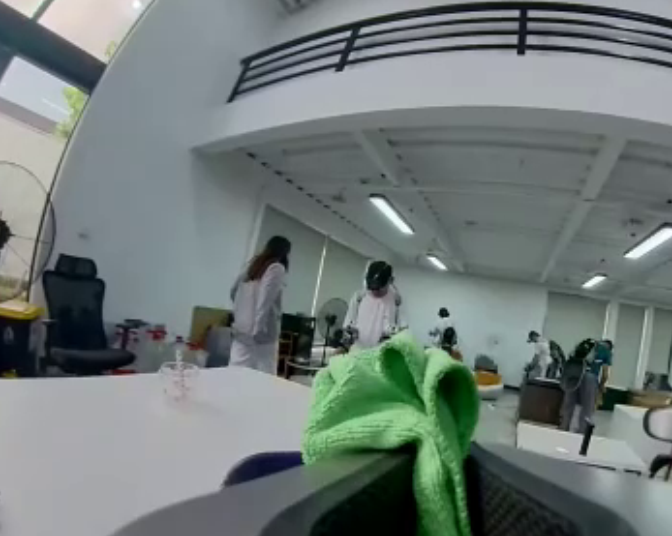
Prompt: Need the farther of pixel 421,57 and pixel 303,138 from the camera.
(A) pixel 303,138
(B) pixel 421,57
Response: A

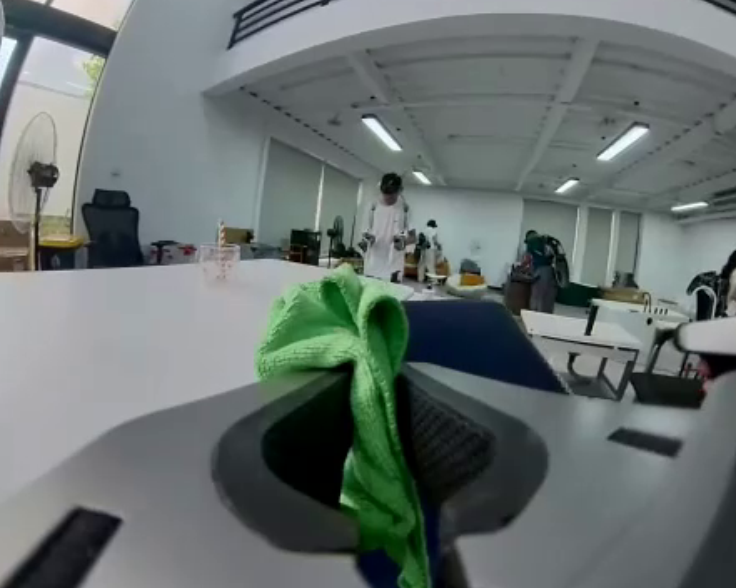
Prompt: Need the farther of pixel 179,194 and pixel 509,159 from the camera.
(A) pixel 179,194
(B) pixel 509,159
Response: B

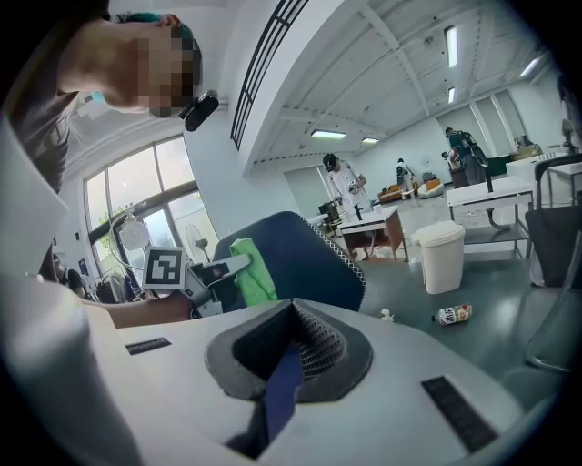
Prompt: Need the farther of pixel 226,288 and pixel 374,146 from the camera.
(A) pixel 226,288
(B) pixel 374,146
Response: B

